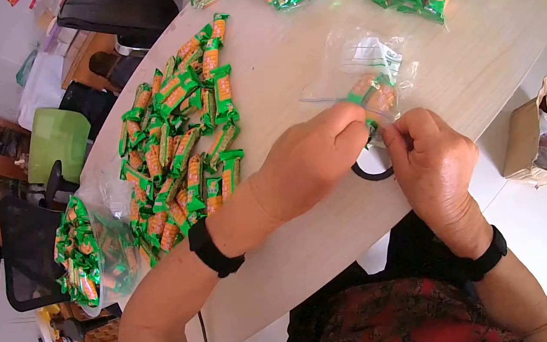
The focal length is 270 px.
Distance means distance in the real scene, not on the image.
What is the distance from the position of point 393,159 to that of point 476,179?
0.81m

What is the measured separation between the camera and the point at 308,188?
8.44 inches

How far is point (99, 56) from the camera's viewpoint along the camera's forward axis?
36.61 inches

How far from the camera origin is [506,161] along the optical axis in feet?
2.20

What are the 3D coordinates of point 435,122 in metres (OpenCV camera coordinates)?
(0.134, -0.041, 0.190)

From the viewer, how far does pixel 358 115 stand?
211 millimetres

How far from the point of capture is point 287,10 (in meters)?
0.35

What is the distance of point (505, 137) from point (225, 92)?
97.2 cm

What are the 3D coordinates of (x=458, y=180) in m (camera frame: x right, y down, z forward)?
(0.159, 0.010, 0.190)

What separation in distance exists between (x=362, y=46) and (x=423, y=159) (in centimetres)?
14.6

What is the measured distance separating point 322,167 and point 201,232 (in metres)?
0.13

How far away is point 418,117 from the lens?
0.640 feet

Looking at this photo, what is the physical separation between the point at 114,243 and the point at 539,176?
41.16 inches

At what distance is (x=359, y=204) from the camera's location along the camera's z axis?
0.28 m

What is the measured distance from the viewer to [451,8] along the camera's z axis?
9.25 inches

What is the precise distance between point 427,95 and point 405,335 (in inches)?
10.44

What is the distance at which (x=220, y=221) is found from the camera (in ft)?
0.78

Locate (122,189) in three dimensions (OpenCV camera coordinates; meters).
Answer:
(-0.281, 0.035, 0.432)
